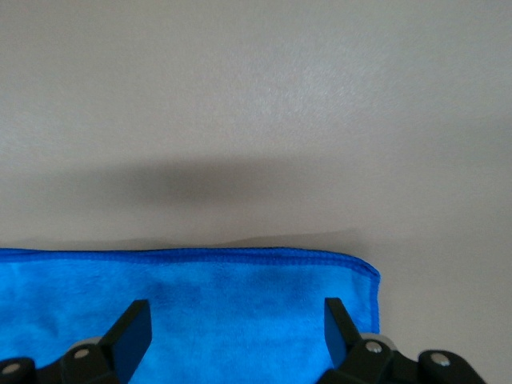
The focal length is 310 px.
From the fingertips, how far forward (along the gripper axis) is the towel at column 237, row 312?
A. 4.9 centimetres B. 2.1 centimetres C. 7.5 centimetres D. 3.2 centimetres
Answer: A
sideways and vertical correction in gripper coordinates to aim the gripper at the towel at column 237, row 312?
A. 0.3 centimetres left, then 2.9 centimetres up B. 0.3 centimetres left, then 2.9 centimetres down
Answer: B
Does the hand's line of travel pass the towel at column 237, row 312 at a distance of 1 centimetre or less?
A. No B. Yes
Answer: A
